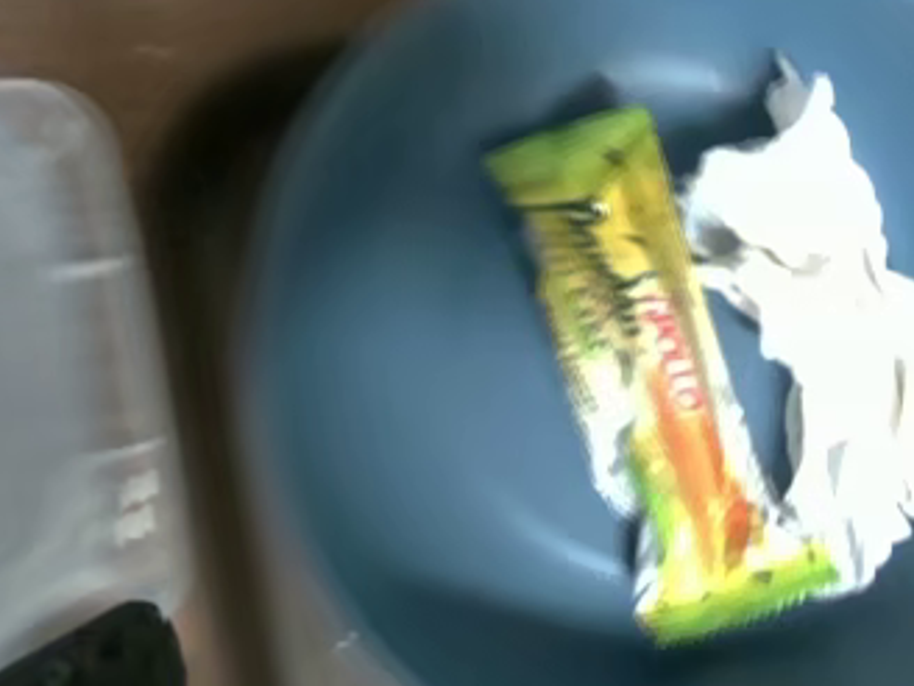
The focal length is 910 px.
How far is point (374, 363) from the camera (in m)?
0.216
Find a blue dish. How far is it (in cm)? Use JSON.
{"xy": [399, 327], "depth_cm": 22.1}
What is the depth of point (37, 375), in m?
0.206
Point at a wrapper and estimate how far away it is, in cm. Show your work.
Pixel: (659, 383)
Edge pixels: (582, 119), (750, 622)
Span in pixels = √((750 − 582)² + (622 − 119)²) = 530 px
Physical span ≈ 13.0 cm
Depth = focal length × physical span ÷ span in pixels = 910 × 13.0 ÷ 530 = 22.3 cm
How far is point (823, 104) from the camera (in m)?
0.220
